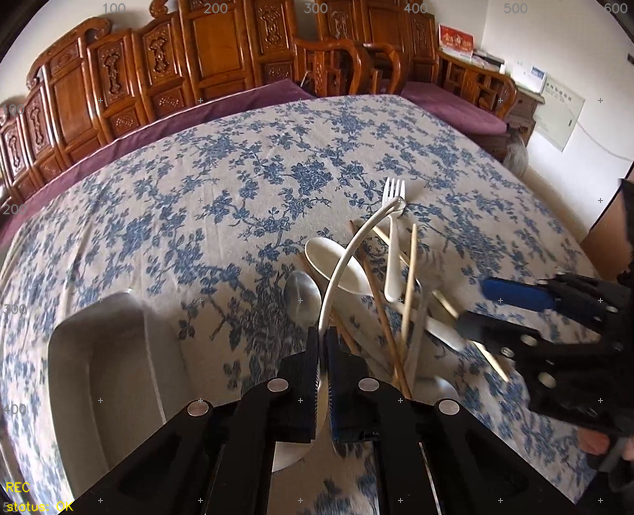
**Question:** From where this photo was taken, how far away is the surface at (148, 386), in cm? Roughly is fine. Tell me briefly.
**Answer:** About 16 cm.

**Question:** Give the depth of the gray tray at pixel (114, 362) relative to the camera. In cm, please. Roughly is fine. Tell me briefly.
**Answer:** I'd estimate 16 cm.

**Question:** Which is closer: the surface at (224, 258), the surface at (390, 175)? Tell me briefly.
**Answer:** That's the surface at (224, 258).

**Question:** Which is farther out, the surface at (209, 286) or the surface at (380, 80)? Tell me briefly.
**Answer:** Looks like the surface at (380, 80).

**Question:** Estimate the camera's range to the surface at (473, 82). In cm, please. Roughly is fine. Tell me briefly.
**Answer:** The surface at (473, 82) sits about 89 cm away.

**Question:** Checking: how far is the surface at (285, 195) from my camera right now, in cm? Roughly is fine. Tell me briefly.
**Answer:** Around 29 cm.

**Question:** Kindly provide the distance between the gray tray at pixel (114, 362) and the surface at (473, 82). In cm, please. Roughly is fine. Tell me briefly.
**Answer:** Somewhere around 155 cm.

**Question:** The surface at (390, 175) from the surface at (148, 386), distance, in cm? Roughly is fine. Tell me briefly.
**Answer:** That's roughly 35 cm.

